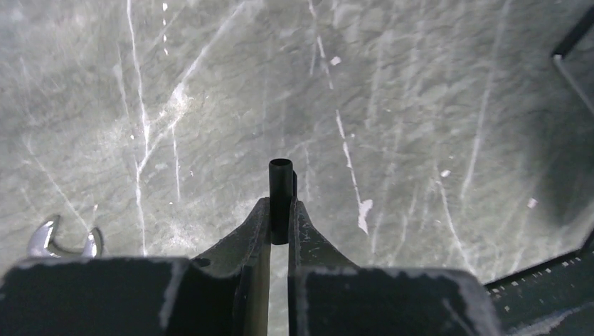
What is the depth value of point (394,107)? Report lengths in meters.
0.257m

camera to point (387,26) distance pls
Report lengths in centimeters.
24.1cm

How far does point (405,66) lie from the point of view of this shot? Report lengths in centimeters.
25.0cm

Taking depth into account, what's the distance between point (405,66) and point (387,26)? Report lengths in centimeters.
3.5cm

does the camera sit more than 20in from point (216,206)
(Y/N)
N

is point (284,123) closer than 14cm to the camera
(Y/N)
N

